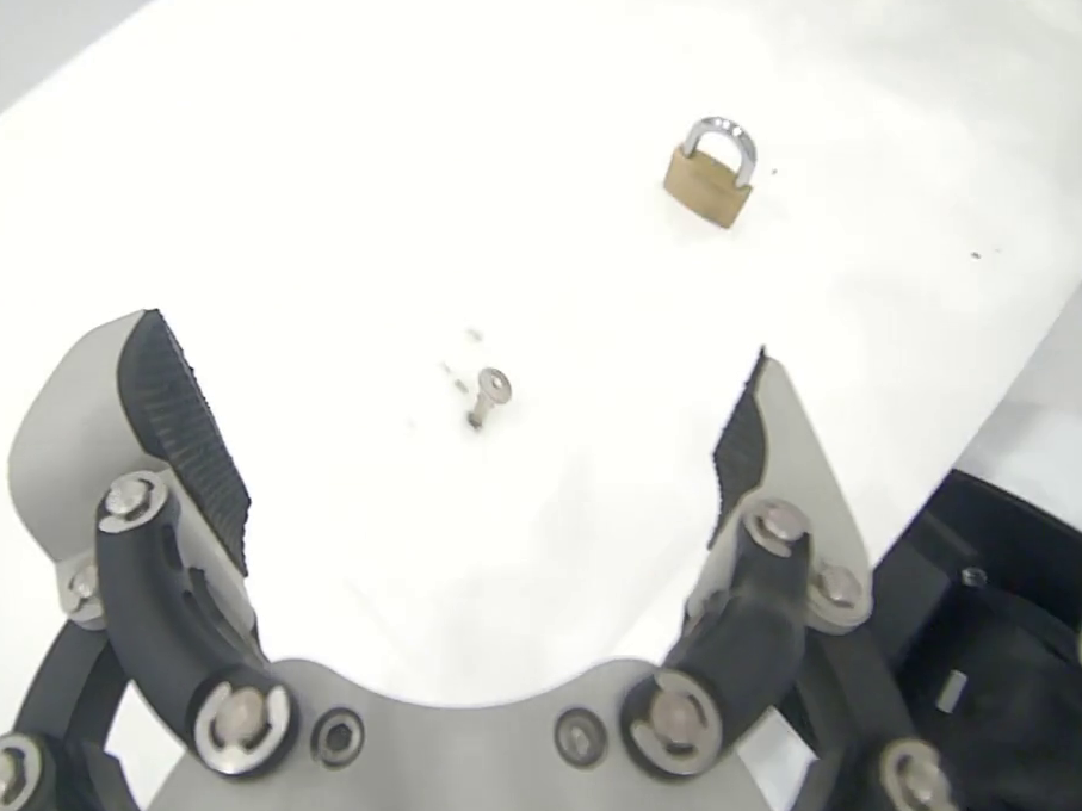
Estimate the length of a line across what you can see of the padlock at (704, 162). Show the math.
True size: about 4.3 cm
Opposite edges: (676, 147), (752, 188)
Size in the image = sqrt((752 - 676)^2 + (188 - 147)^2) = 86 px
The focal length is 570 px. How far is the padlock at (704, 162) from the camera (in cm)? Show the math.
Depth = focal length * true size / size in the image = 570 * 4.3 / 86 = 28.5 cm
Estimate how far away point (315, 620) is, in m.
0.265
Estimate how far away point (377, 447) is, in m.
0.291
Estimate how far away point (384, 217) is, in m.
0.341
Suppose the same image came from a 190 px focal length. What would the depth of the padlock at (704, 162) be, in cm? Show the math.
Depth = focal length * true size / size in the image = 190 * 4.3 / 86 = 9.5 cm
